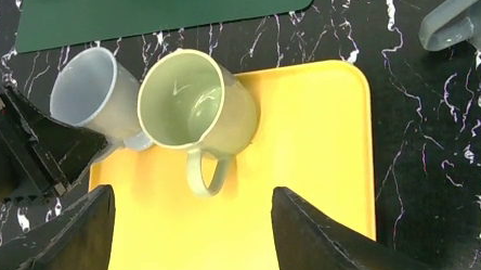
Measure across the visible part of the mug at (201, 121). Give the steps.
Actual span ≈ 11.1 cm
Edge pixels: (150, 70), (234, 155)
Span in the image = √((234 − 150)² + (155 − 70)²) = 120 px
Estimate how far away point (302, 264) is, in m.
0.105
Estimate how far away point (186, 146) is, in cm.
35.0
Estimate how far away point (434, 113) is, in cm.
34.7
